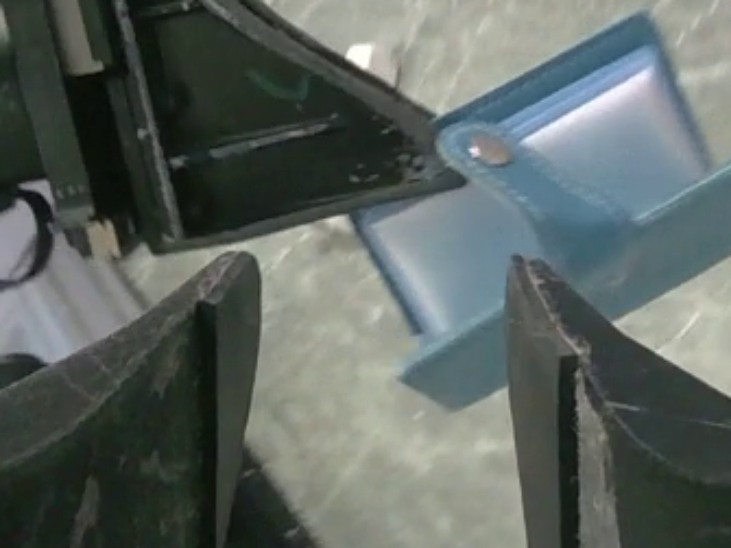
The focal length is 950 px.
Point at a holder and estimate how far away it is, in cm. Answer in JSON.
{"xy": [590, 186], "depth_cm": 24.1}
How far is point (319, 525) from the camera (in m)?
0.466
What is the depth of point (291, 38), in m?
0.255
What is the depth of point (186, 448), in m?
0.109
